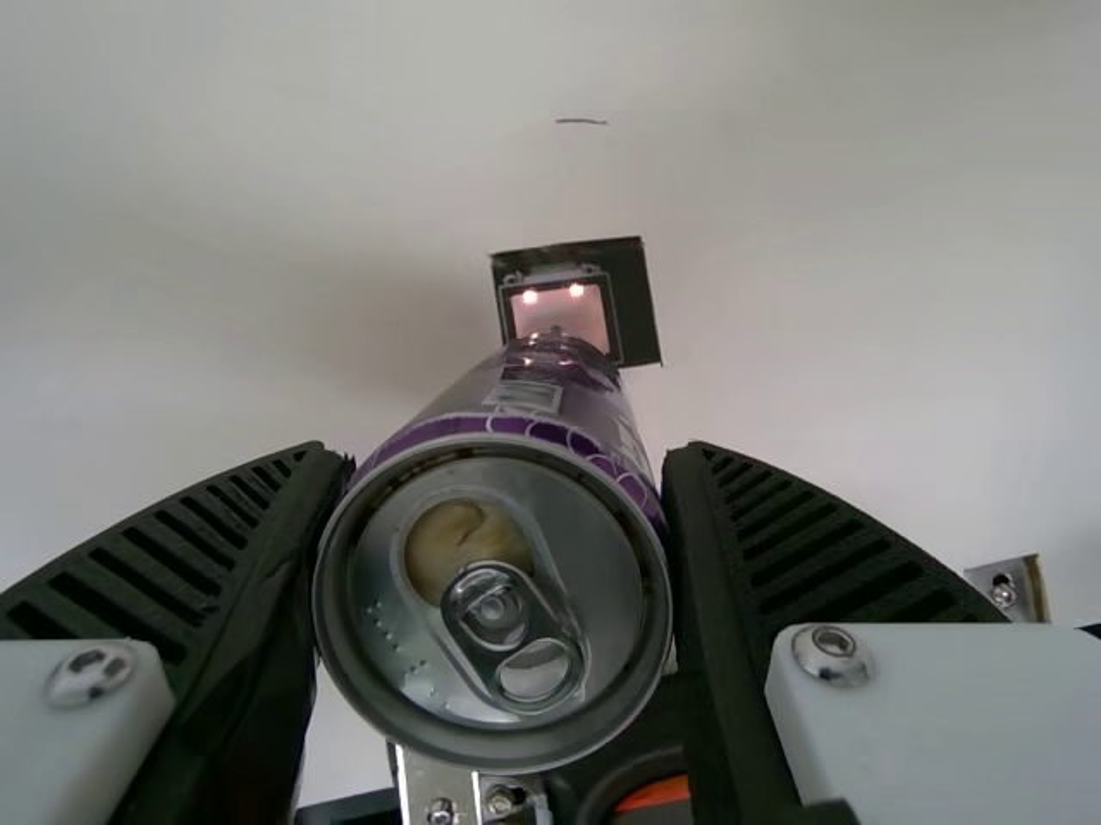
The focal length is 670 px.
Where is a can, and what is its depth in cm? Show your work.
Location: (494, 605)
Edges: (316, 618), (662, 515)
Apparent size = √((662 − 316)² + (618 − 515)²) = 361 px
True size ≈ 5.5 cm
Depth = focal length × true size / apparent size = 670 × 5.5 / 361 = 10.2 cm
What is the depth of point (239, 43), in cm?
29.5
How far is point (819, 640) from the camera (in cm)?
7.0
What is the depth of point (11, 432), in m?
0.279
